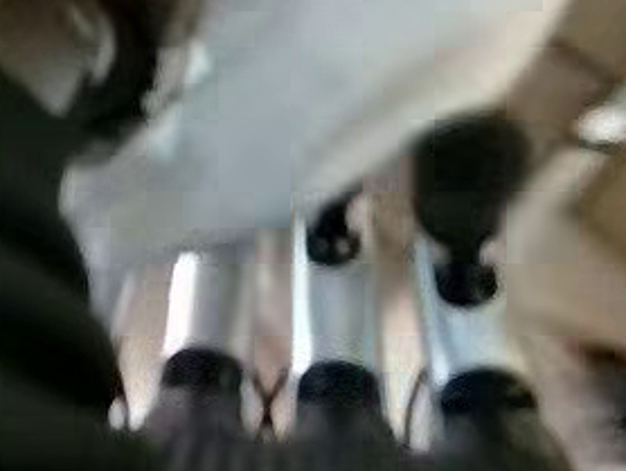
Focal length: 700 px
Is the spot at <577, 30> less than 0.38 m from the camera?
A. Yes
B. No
B. No

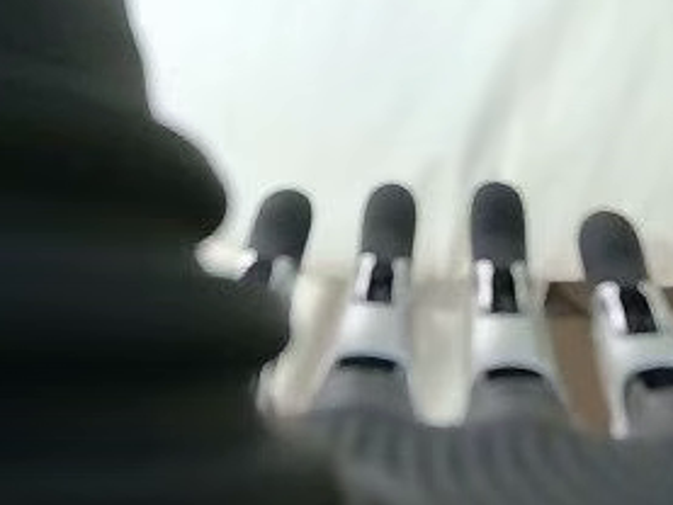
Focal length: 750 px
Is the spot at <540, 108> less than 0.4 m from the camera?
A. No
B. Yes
B. Yes

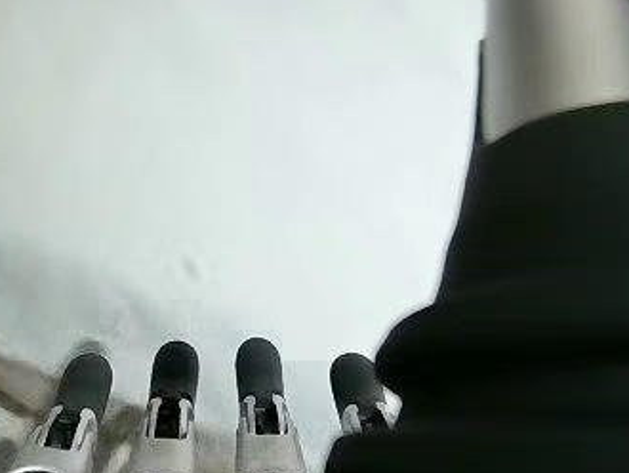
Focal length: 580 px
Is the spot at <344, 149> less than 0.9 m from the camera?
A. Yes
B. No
A. Yes

